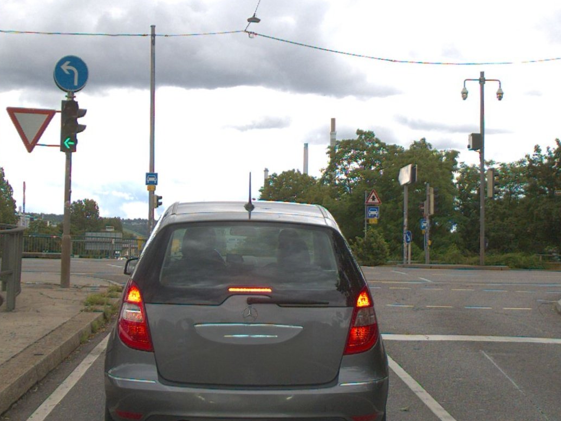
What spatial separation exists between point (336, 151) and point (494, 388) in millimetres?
69632

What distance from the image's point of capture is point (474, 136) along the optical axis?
29479 millimetres

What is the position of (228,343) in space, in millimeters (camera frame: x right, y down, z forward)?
(-299, 730, 5056)

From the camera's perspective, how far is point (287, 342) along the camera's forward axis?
5091 millimetres

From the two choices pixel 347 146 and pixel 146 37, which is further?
pixel 347 146

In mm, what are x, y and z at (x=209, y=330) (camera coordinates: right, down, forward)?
(-411, 657, 5040)

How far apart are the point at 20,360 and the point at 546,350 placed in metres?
6.04

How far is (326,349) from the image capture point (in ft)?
16.7

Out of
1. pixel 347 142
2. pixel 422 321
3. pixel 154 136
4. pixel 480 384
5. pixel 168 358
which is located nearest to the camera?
pixel 168 358

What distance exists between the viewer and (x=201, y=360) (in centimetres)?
504

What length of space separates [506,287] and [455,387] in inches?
516

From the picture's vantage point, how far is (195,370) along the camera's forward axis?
503 centimetres

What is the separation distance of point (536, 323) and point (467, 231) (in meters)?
43.2

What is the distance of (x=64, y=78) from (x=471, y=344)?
8519mm

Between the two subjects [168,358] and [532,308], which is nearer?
[168,358]

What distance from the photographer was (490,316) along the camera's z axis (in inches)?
548

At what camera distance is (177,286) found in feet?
17.0

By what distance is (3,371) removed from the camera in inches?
279

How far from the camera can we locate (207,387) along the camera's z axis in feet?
16.5

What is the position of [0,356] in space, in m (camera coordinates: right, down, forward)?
(-2.49, 1.24, 7.74)

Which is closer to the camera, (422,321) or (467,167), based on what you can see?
(422,321)

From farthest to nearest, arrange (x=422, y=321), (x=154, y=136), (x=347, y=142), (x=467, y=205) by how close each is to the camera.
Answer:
(x=347, y=142), (x=467, y=205), (x=154, y=136), (x=422, y=321)

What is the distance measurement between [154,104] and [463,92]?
828 inches
